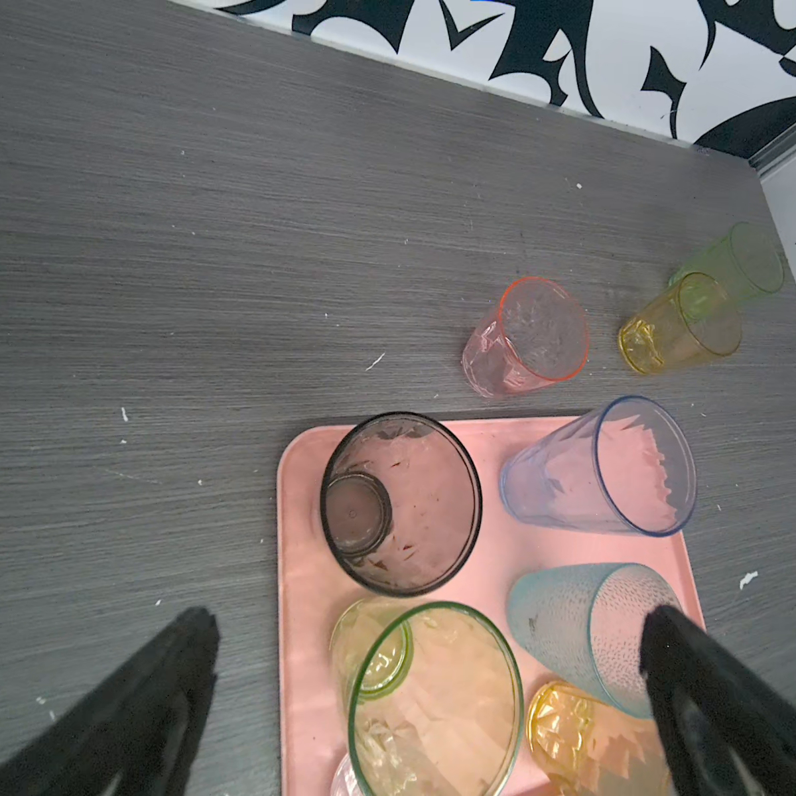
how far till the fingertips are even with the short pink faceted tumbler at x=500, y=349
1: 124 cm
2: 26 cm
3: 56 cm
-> 2
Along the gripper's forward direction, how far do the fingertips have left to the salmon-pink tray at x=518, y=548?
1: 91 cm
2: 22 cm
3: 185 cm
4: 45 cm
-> 2
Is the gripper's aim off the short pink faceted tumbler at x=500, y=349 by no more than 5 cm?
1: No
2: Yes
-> 1
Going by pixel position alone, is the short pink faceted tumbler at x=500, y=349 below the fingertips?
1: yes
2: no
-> 2
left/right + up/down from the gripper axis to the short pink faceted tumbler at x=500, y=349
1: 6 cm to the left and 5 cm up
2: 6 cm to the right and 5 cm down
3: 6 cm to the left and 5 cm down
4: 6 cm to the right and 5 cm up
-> 2
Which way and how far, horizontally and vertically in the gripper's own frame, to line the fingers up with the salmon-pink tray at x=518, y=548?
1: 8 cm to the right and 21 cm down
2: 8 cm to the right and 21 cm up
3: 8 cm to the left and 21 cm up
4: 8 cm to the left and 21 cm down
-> 1
